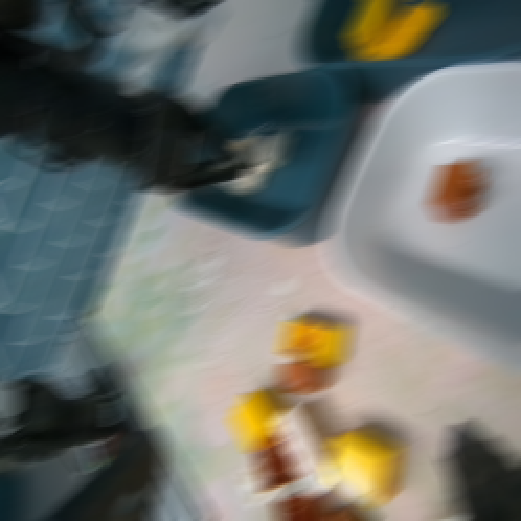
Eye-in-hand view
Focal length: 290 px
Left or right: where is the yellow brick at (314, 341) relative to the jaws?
Right

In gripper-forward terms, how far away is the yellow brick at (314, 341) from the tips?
15.8cm

